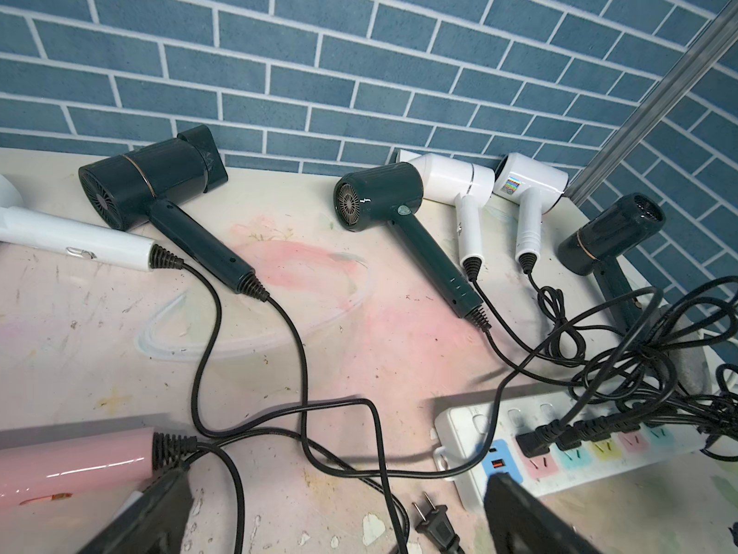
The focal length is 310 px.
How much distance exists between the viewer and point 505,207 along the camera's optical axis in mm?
611

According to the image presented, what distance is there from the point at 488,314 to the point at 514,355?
5.6cm

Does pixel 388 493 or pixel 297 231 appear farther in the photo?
pixel 297 231

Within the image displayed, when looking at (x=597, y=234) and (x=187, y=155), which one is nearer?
(x=187, y=155)

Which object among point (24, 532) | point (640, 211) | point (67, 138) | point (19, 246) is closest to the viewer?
point (24, 532)

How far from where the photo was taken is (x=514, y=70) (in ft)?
1.692

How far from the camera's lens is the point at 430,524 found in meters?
0.238

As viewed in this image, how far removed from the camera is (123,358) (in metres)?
0.248

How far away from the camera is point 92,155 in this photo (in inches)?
15.06

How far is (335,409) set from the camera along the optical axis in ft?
0.926

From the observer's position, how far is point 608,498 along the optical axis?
0.317 m

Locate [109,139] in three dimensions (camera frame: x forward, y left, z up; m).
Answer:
(0.398, 0.354, 0.175)

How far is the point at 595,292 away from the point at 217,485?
57.9 centimetres

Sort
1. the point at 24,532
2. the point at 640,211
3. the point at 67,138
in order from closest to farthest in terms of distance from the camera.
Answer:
the point at 24,532, the point at 67,138, the point at 640,211

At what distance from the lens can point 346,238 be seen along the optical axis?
42.7 cm

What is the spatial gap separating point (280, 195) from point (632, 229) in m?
0.493

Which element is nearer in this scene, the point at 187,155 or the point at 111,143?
the point at 187,155

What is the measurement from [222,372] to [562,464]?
31.8 cm

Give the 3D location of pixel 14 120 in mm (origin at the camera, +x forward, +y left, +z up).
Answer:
(352, 440, 183)

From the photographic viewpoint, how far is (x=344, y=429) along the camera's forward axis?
27.4cm

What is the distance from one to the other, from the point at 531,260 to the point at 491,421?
0.935 ft

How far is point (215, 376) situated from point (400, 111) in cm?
43.9

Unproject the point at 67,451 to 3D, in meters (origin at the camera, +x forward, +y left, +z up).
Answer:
(0.178, 0.196, -0.106)
